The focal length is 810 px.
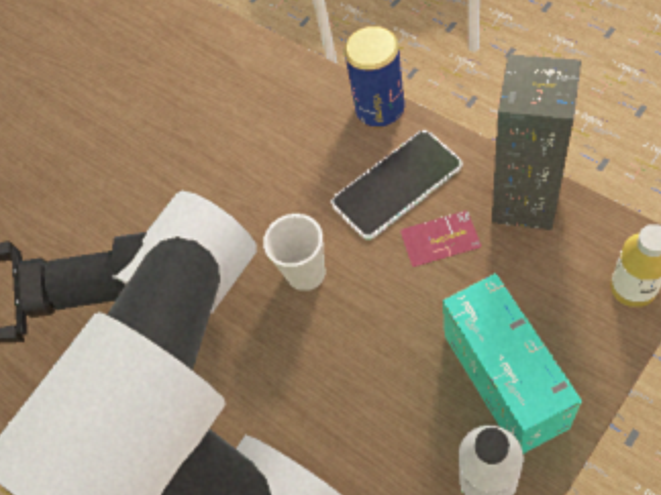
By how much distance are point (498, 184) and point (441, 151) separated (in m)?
0.145

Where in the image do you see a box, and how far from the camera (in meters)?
[509, 363], 0.786 meters

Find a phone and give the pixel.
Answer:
(396, 184)

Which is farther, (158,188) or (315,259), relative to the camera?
(158,188)

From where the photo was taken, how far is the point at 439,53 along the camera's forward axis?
7.113 feet

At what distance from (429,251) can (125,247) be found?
1.163 feet

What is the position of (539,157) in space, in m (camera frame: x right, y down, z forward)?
(0.216, -0.093, 0.835)

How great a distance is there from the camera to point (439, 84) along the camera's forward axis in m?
2.120

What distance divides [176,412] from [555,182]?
52.2 cm

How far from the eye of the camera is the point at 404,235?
3.226 ft

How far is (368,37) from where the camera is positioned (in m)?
0.980

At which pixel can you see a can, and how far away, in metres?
[376, 76], 0.973 metres

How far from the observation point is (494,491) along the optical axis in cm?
74.1

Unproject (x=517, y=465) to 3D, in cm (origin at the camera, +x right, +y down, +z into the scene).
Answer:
(16.9, 19.8, 72.6)

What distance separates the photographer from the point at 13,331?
2.788 feet

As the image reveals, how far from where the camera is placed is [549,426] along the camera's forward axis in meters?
0.790

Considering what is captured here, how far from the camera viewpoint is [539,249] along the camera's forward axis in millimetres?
949

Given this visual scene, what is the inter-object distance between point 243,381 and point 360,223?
0.239 metres
